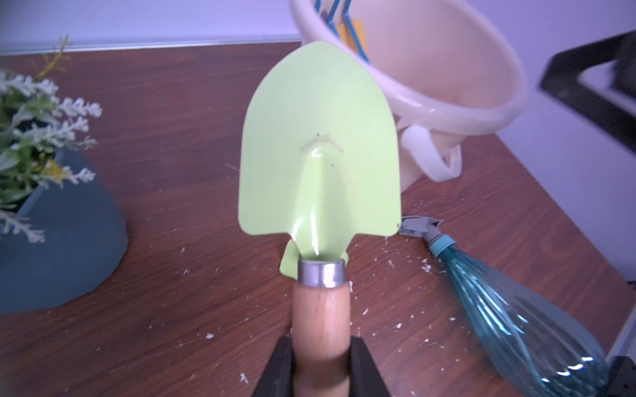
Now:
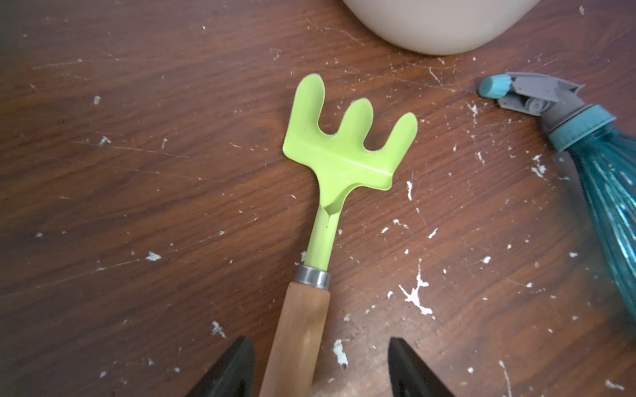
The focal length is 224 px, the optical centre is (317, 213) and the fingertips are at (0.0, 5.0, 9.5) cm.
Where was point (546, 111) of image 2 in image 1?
[424, 235]
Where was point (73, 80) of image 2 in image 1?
[171, 240]
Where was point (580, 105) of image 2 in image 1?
[438, 233]
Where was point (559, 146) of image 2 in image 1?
[434, 254]
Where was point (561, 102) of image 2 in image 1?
[429, 232]
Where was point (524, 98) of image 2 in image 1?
[411, 230]
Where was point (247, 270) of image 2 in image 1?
[260, 341]
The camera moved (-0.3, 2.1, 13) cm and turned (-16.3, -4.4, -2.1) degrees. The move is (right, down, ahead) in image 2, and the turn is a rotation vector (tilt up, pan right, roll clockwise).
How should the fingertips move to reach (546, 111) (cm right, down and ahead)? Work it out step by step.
Match in image 1: (424, 235)
Lens distortion: small
Corrected for the turn = (424, 235) rotated by (16.3, 4.4, 2.1) degrees = (448, 175)
Disparity in x = 448 - 546 = -98 px
Pixels from centre = 448 - 317 = 131 px
Depth = (focal length * move right - pixels from centre * move ahead) / disparity = (224 * (-0.3) - 131 * 13) / (-98) = (-67.2 - 1703) / (-98) = -1770.2 / (-98) = 18.1 cm
Right of the camera ~ 18.5 cm
Down from the camera ~ -7.8 cm
Offset = (right, down, depth) - fingertips = (18.5, -7.8, 18.1) - (0.0, 5.0, 9.5) = (18.5, -12.8, 8.6) cm
Between the fingers? no
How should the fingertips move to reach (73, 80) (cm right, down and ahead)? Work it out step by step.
Match in image 1: (171, 240)
Lens distortion: small
Corrected for the turn = (171, 240) rotated by (16.3, 4.4, 2.1) degrees = (193, 171)
Disparity in x = 193 - 73 = 120 px
Pixels from centre = 193 - 317 = -124 px
Depth = (focal length * move right - pixels from centre * move ahead) / disparity = (224 * (-0.3) - (-124) * 13) / 120 = (-67.2 - (-1612)) / 120 = 1544.8 / 120 = 12.9 cm
Right of the camera ~ -14.1 cm
Down from the camera ~ -7.3 cm
Offset = (right, down, depth) - fingertips = (-14.1, -7.3, 12.9) - (0.0, 5.0, 9.5) = (-14.1, -12.3, 3.4) cm
Between the fingers? no
